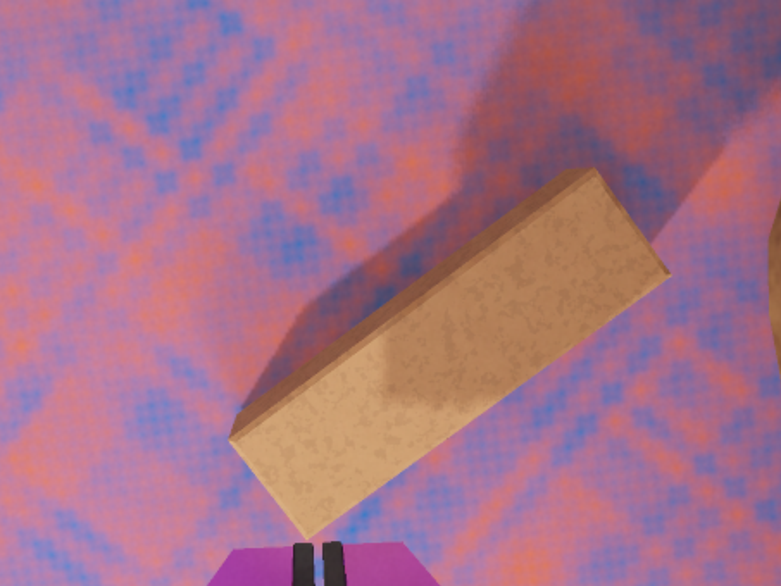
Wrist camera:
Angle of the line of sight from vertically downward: 8 deg
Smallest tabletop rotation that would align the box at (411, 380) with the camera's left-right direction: 37 deg
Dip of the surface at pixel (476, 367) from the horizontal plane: 0 deg
